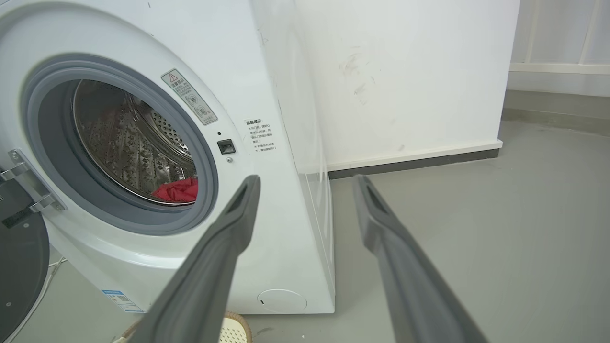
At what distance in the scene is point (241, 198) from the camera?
0.097m

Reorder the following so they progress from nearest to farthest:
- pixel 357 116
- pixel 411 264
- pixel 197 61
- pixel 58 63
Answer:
1. pixel 411 264
2. pixel 197 61
3. pixel 58 63
4. pixel 357 116

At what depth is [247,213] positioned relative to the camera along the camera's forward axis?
0.091 metres

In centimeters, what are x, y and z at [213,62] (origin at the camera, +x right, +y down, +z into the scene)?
(-10.7, -12.7, 27.0)

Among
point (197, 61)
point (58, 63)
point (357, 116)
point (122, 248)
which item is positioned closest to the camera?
point (197, 61)

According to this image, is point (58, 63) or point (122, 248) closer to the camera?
point (58, 63)

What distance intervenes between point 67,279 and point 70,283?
49 mm

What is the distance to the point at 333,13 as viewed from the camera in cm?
72.7

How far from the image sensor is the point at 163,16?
0.247m

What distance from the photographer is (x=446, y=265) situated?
24.29 inches

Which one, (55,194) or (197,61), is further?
(55,194)

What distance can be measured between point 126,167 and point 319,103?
0.658 m

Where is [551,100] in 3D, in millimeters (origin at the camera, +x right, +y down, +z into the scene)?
(1173, -336, 1072)

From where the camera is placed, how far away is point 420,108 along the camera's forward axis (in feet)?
2.802

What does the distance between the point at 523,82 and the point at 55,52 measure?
170.5 centimetres

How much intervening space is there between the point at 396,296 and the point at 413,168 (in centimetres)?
101.8

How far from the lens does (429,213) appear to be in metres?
0.779

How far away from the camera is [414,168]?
99.6 centimetres

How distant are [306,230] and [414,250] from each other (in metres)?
0.345

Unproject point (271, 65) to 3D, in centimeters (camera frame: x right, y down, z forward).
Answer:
(-4.0, -12.6, 27.7)

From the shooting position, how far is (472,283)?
562 mm

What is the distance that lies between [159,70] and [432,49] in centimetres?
79.4

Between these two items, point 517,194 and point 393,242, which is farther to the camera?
point 517,194
